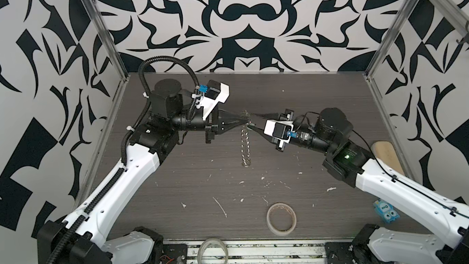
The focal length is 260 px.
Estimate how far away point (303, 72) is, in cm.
126.7
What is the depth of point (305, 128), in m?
0.601
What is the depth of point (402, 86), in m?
1.042
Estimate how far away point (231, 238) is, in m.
0.794
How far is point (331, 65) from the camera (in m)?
1.250
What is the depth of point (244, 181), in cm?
90.6
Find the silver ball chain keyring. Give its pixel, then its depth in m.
(246, 155), 0.655 m
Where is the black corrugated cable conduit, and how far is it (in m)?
(115, 177), 0.463 m
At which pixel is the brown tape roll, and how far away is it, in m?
(272, 229), 0.792 m
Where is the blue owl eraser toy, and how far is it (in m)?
(389, 214), 0.823 m
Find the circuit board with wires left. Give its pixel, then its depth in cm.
(173, 257), 75.0 cm
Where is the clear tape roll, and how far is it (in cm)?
(200, 250), 72.8 cm
